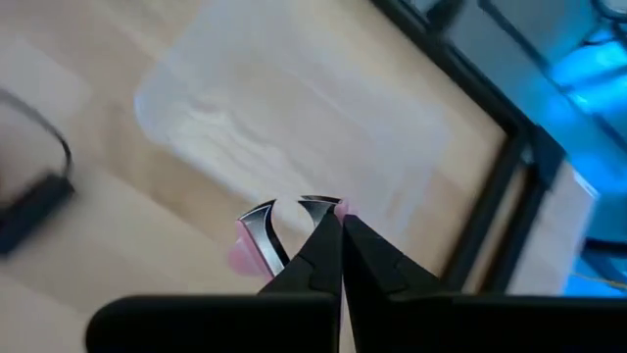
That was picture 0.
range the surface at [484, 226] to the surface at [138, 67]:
0.37 m
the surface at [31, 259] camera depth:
0.22 m
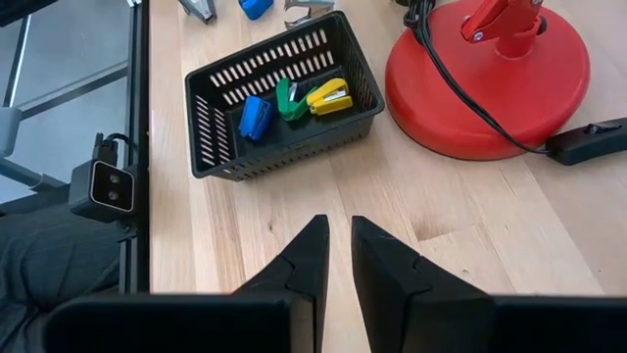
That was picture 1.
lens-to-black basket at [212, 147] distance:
0.27 m
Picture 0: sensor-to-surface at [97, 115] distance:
0.25 m
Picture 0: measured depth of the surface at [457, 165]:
0.36 m
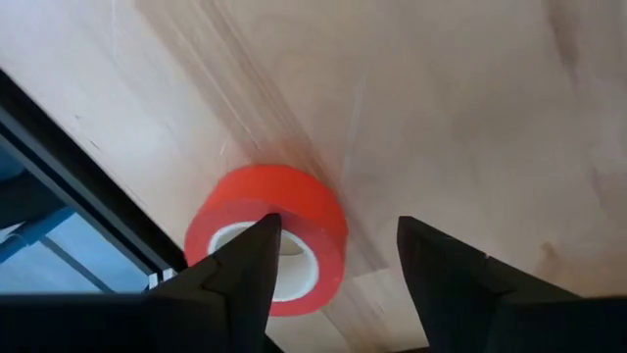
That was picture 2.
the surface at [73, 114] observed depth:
0.12 m
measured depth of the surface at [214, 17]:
0.09 m
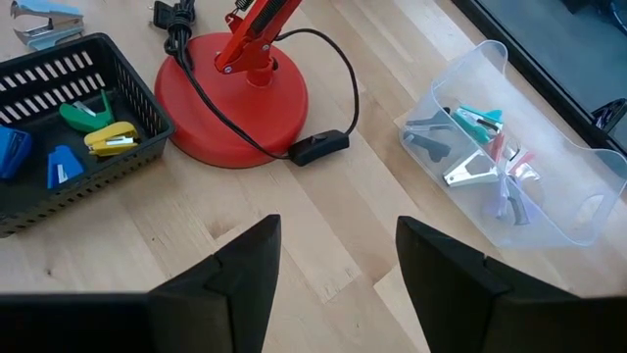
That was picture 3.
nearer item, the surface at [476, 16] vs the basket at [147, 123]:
The basket at [147, 123]
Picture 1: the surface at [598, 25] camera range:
0.26 m
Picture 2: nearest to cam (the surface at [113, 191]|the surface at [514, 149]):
The surface at [514, 149]
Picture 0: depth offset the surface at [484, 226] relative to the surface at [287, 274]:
0.28 m
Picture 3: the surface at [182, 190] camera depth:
0.28 m
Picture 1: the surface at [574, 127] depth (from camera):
0.24 m
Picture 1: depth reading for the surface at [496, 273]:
0.21 m
